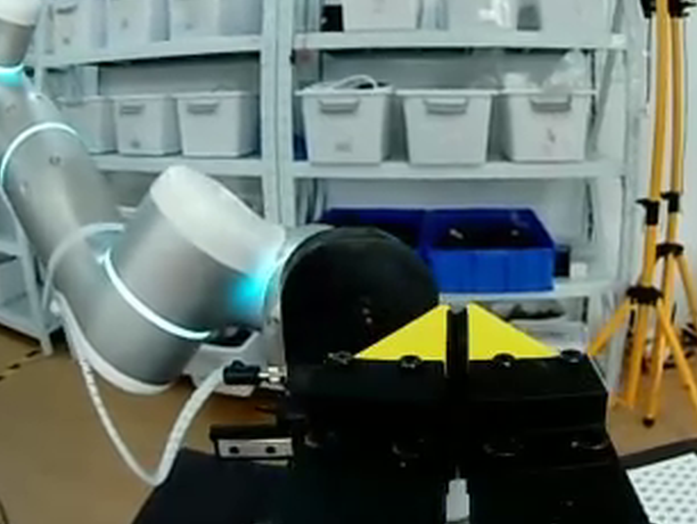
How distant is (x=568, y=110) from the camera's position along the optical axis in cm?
127.7

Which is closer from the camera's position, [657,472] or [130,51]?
[657,472]

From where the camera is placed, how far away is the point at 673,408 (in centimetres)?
151.7

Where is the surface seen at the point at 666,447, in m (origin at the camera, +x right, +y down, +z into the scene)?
(0.315, 0.226, 0.411)

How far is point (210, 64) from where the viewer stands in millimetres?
1934

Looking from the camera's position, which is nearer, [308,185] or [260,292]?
[260,292]

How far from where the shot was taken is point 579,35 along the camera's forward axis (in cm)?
123.7

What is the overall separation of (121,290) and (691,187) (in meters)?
2.302

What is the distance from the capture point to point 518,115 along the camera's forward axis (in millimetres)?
1322

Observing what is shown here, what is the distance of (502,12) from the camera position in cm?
131.1

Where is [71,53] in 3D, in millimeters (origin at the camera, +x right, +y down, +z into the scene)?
(-1208, -741, 1637)

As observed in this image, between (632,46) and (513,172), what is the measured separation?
1.849ft

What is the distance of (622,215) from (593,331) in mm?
697

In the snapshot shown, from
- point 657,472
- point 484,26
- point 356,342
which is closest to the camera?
point 356,342

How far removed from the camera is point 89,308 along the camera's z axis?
1.059 ft

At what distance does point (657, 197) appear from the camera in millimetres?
1230

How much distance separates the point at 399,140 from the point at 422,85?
0.398 m

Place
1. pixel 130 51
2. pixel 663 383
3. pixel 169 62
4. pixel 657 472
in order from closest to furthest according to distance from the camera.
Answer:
pixel 657 472, pixel 130 51, pixel 663 383, pixel 169 62

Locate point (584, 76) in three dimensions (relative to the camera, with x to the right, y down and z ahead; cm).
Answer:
(66.0, -51.0, 116.1)

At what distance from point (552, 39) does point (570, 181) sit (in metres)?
0.780

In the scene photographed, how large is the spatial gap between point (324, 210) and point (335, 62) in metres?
0.631

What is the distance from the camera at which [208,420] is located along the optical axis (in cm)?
173.4
